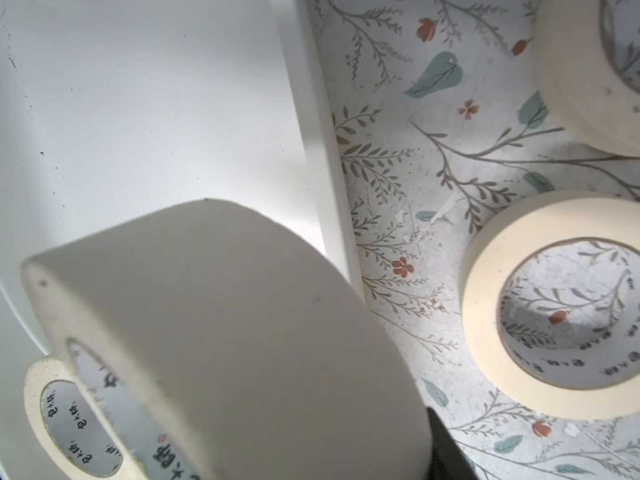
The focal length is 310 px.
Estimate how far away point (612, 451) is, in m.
0.209
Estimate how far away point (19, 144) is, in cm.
28.1
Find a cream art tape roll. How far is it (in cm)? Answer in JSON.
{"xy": [592, 289], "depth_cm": 18.9}
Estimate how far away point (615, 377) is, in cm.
16.7
